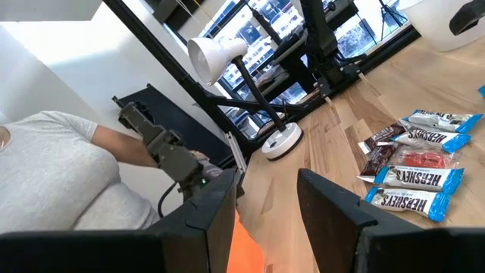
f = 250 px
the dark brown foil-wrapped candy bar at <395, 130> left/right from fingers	Right 21.7 centimetres.
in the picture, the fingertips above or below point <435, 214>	Above.
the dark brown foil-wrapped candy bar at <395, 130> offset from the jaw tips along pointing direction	26.4 centimetres.
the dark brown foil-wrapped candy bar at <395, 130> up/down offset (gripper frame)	Down 6.6 centimetres.
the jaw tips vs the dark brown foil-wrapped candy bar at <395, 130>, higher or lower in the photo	Lower.
